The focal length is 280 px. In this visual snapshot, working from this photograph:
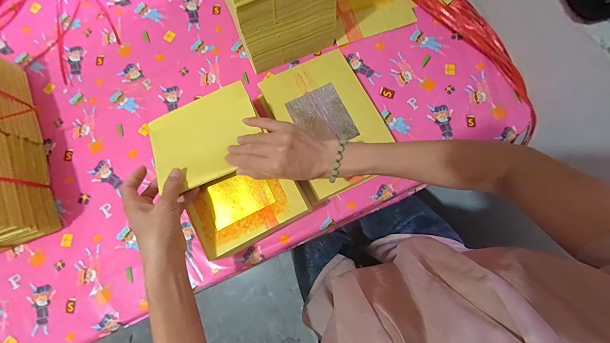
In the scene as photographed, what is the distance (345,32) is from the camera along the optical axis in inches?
21.86

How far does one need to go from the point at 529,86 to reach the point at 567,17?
124mm

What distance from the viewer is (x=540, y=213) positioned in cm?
30.1

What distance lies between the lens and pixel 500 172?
321 millimetres

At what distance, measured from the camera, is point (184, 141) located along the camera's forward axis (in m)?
0.41

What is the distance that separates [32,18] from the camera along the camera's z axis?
0.57 meters

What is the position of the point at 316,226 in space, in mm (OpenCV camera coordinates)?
(20, 94, 480)

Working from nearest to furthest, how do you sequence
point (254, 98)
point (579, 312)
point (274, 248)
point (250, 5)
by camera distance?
point (579, 312), point (250, 5), point (274, 248), point (254, 98)

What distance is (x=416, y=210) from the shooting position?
2.076 ft

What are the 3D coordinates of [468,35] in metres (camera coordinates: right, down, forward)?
(0.304, -0.253, 0.527)

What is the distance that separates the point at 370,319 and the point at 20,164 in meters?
0.58

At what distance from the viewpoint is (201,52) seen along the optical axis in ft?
1.83

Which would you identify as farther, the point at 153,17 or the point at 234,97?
the point at 153,17

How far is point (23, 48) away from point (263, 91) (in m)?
0.50

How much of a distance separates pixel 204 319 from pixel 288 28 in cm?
113.7

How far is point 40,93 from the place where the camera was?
539 millimetres

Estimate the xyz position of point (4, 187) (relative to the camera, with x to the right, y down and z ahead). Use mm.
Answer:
(-436, 24, 410)

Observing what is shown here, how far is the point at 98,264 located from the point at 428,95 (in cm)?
64.9

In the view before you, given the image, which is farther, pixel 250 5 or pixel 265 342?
pixel 265 342

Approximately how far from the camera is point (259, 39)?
0.46m

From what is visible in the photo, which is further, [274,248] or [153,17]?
[153,17]

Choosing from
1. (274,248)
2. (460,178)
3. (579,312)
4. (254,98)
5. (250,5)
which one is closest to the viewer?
(579,312)

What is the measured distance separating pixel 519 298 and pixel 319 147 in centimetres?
25.3
